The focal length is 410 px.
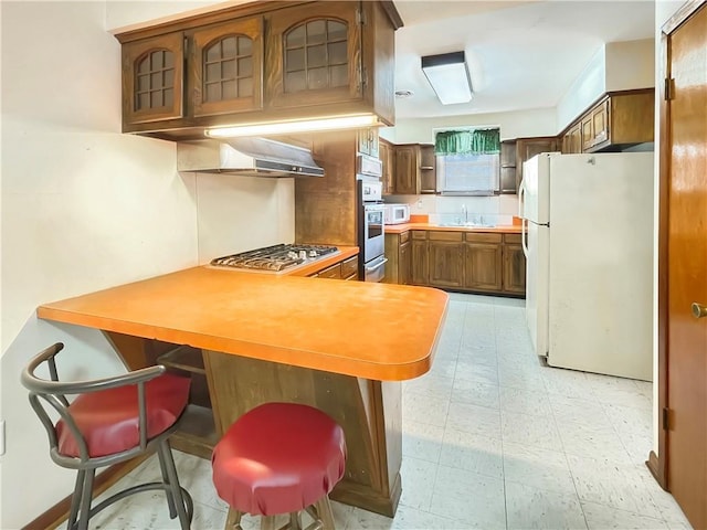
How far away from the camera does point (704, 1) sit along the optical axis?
56.9 inches

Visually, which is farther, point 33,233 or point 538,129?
point 538,129

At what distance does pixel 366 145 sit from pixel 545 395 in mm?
2606

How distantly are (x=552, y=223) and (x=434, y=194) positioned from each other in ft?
10.7

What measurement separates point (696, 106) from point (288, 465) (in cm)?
193

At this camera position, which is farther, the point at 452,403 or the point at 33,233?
the point at 452,403

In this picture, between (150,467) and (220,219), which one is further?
(220,219)

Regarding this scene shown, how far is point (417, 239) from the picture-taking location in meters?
5.84

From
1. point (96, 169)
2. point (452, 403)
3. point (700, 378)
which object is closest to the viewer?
point (700, 378)

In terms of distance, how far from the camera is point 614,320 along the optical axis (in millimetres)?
3043

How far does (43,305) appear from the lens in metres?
1.68

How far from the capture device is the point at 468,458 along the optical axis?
83.0 inches

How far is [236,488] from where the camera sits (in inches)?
42.9

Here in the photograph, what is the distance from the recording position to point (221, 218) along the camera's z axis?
2801 mm

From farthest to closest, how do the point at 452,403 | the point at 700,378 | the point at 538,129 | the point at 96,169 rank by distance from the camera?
1. the point at 538,129
2. the point at 452,403
3. the point at 96,169
4. the point at 700,378

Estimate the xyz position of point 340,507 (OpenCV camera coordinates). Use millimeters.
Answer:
(-55, 1053, 1772)

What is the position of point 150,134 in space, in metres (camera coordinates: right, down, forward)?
(-1.05, -0.68, 2.12)

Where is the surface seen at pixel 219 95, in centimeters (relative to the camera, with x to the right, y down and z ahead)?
(-62, -78, 188)

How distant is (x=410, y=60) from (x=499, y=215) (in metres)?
3.23

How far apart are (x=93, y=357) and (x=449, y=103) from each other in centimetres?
436

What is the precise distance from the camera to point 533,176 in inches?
137

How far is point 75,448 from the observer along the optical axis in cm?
131

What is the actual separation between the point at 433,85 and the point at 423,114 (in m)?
1.77
